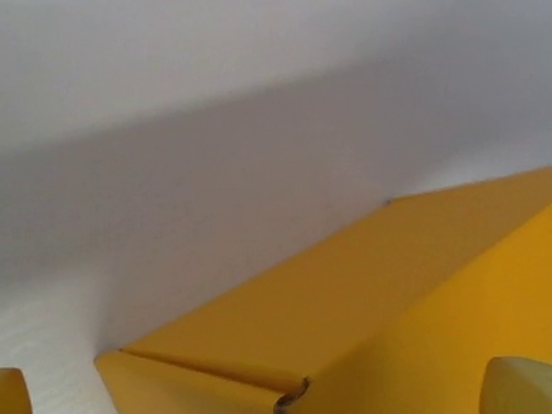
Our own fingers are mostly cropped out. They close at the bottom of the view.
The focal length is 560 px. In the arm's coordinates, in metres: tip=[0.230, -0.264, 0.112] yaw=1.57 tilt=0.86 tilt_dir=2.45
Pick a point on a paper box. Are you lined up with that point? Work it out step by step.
Paper box: pixel (310, 400)
Going straight down, the gripper lands at: (56, 343)
Gap right in the picture: about 0.014 m
Gap up in the picture: about -0.002 m
Picture right, in the arm's axes = (cos(yaw), sin(yaw)) = (cos(1.57), sin(1.57)) = (0.001, 1.000)
Picture up, in the arm's axes = (-sin(yaw), cos(yaw)) = (-1.000, 0.001)
Move = gap right * picture right + gap up * picture up = 0.014 * (0.001, 1.000) + (-0.002) * (-1.000, 0.001) = (0.002, 0.014) m
New position = tip + move = (0.230, -0.264) + (0.002, 0.014) = (0.232, -0.250) m
Length of the move = sqrt(0.002^2 + 0.014^2) = 0.014 m
Lined up (within 0.02 m)? 0.014 < 0.02, so yes
